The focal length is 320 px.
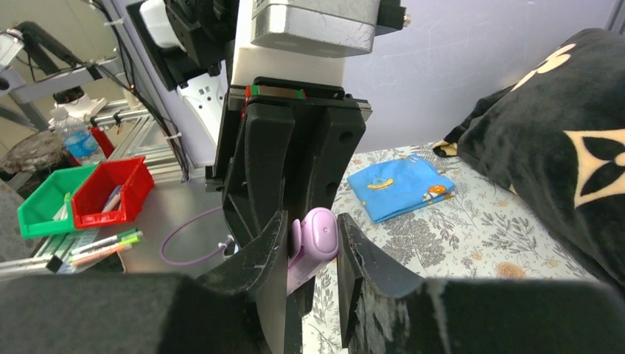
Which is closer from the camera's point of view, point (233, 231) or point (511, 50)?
point (233, 231)

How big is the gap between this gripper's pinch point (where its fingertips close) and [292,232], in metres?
0.02

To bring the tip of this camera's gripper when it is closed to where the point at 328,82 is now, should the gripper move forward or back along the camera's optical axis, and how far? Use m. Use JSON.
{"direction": "forward", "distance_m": 0.019}

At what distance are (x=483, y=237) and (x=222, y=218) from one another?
51.0 centimetres

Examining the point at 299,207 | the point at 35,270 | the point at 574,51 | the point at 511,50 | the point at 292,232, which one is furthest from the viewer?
the point at 511,50

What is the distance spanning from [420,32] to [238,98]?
638 mm

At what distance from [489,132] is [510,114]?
5.5 centimetres

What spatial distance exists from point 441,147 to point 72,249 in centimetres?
84.4

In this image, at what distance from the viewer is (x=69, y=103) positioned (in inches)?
45.76

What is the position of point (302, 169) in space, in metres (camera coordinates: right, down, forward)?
(-0.007, -0.006, 0.183)

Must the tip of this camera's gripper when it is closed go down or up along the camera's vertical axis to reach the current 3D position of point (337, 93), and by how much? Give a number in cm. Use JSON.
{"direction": "up", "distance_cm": 6.5}

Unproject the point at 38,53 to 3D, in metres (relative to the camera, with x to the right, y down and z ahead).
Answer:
(-0.910, -0.418, 1.037)

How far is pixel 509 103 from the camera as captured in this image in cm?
57.4

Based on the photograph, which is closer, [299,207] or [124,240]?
[299,207]

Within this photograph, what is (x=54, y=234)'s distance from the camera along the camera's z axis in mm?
720

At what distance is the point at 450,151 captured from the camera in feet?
2.39

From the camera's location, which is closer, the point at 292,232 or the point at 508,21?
the point at 292,232

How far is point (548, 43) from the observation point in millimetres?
697

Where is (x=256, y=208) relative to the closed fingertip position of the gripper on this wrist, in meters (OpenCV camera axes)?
(-0.030, -0.004, 0.018)

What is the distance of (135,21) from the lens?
0.41 m

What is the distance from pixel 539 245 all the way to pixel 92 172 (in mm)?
946

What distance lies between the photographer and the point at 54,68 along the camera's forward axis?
3.546 feet

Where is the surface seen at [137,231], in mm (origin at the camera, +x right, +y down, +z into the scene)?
(-384, 109, 683)

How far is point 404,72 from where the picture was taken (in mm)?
724

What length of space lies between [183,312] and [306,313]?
0.17m

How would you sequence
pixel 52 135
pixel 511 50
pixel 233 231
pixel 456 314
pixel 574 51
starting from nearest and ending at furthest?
pixel 456 314
pixel 233 231
pixel 574 51
pixel 511 50
pixel 52 135

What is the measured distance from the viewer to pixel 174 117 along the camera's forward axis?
751 millimetres
